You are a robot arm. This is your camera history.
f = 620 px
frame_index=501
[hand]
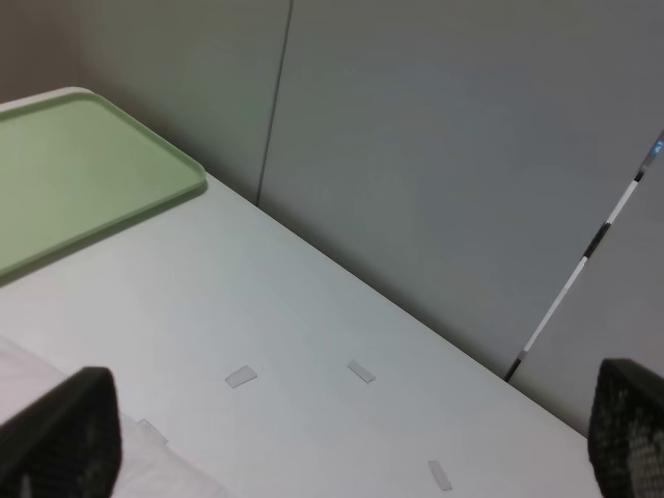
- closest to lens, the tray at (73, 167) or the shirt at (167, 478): The shirt
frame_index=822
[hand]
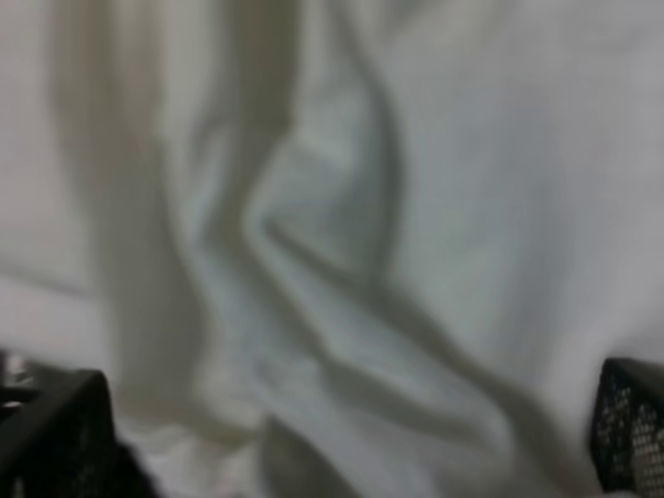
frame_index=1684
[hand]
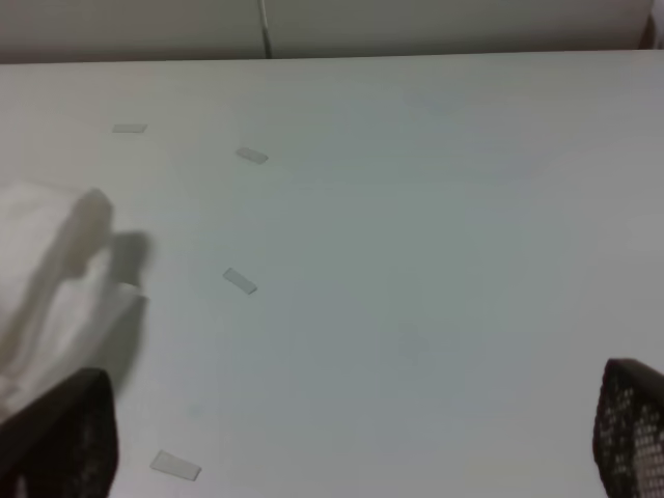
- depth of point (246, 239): 458 millimeters
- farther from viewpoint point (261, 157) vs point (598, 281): Point (261, 157)
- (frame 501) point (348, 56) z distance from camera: 629 millimeters
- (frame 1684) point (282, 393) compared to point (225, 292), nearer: Point (282, 393)
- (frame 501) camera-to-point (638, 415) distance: 105 millimeters
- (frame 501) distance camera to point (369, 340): 670 millimeters
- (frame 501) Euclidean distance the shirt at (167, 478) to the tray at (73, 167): 395 millimeters
